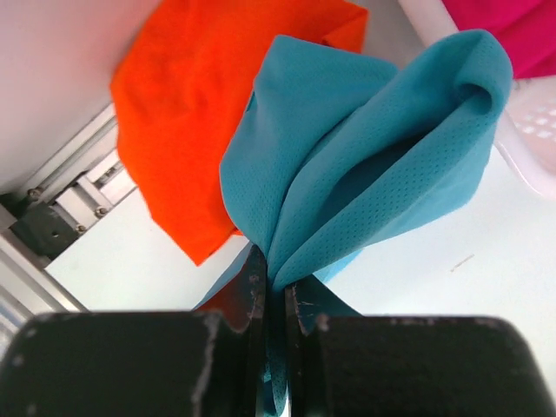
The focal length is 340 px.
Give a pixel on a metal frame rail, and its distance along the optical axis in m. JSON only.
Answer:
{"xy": [69, 201], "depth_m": 0.322}

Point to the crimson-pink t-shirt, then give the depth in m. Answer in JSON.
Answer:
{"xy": [513, 30], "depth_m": 0.233}

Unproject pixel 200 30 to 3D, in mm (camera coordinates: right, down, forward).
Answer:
(-58, -130, 242)

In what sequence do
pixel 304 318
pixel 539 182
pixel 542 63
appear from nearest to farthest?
pixel 304 318
pixel 539 182
pixel 542 63

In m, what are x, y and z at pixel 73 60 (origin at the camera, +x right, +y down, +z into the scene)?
(-0.141, -0.103, 0.228)

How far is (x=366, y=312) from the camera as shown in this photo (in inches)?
13.07

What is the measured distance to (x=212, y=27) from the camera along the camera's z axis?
23.4 centimetres

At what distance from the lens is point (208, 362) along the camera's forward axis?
0.103 ft

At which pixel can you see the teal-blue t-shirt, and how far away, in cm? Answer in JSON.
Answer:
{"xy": [364, 165], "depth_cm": 11.2}

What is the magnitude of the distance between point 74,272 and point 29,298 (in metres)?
0.06

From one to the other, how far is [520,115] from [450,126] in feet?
0.75

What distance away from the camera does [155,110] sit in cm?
25.4

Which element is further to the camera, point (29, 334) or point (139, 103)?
point (139, 103)

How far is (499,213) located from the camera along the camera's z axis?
11.97 inches

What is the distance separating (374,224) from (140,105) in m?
0.22

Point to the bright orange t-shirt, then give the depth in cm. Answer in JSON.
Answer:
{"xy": [200, 103], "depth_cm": 24.4}

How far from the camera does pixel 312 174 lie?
111 millimetres

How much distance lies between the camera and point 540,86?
0.868 ft

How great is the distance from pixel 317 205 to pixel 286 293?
0.03 m

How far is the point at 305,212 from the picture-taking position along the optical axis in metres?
0.11

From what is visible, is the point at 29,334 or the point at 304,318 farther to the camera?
the point at 304,318
